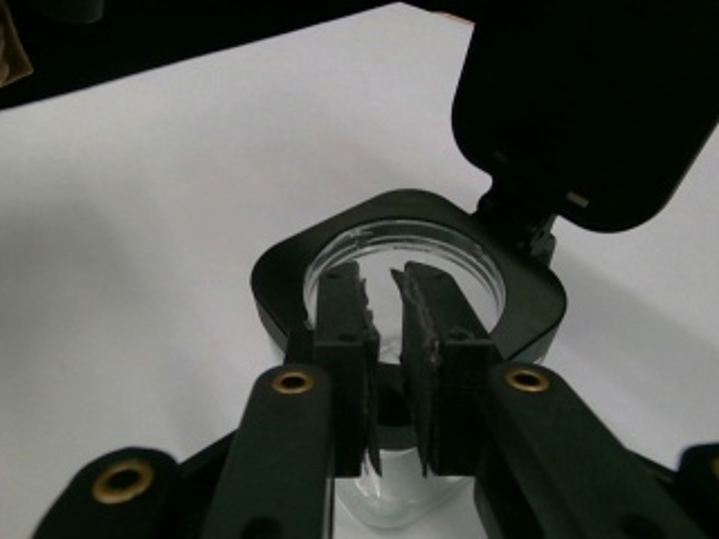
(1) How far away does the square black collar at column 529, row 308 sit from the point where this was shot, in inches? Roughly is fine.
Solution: About 5 in.
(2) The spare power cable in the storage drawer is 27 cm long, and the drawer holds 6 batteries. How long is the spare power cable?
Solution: The spare power cable is 27 cm long.
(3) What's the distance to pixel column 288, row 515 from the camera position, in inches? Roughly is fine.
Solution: 2 in from the camera.
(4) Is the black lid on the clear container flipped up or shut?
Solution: Flipped open
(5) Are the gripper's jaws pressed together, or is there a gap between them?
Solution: Slightly open, with a narrow gap
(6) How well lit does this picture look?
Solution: It looks rather dim, with the black parts losing much of their detail.
